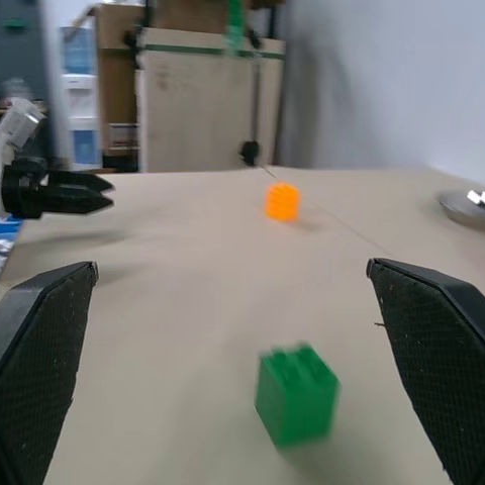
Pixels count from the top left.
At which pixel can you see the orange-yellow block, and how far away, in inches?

x=281, y=200, 21in

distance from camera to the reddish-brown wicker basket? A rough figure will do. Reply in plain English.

No reddish-brown wicker basket in view, so I can't say.

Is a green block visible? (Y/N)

Y

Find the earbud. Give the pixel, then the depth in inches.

I don't see any earbud in this image.

